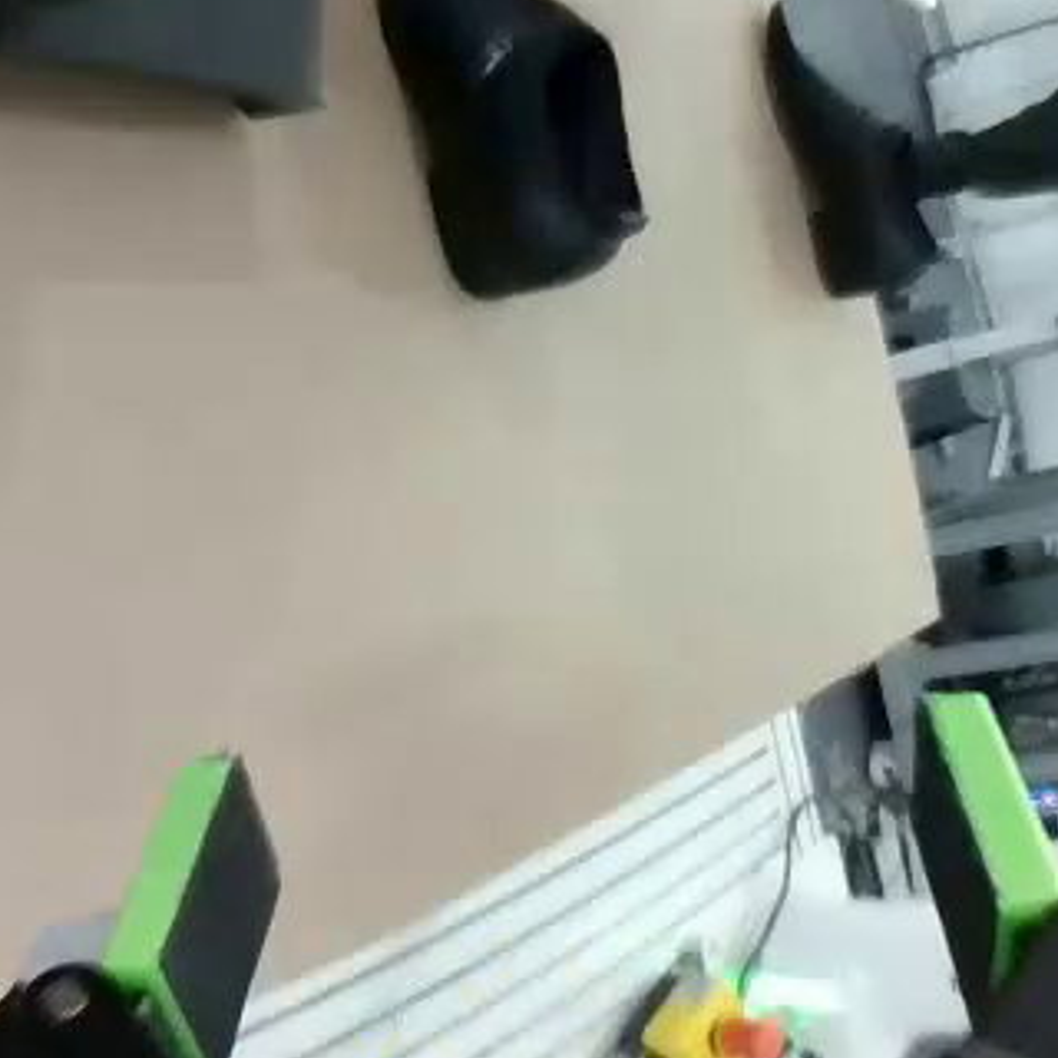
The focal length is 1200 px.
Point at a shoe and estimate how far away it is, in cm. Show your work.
Pixel: (510, 81)
Opposite edges: (407, 97), (608, 41)
Span in pixels = sqrt((608 - 407)^2 + (97 - 41)^2) = 209 px
Real span ≈ 11.2 cm
Distance from the camera = focal length * real span / span in pixels = 1200 * 11.2 / 209 = 64.3 cm
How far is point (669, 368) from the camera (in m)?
0.782
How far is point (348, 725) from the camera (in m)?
0.516
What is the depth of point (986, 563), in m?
2.809
